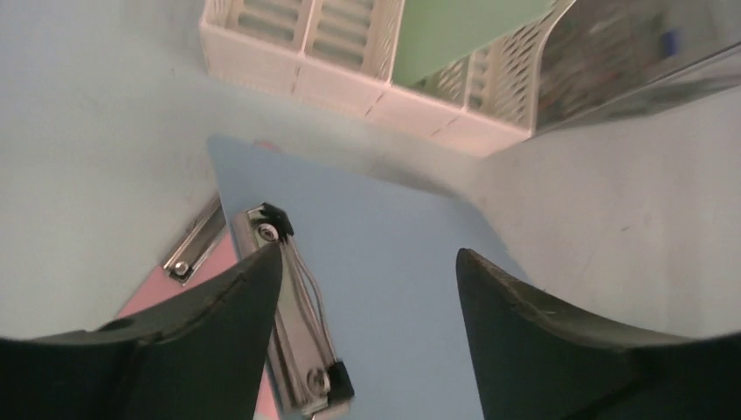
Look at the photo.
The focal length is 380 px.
- Suppose the planner mirrors the frame horizontally. Which side, right or left, holds the metal clip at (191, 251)?
= right
- If the robot's leftward approach in the camera view was meant to end in line with the metal clip, which error did it make, stopped short or overshot?
= stopped short
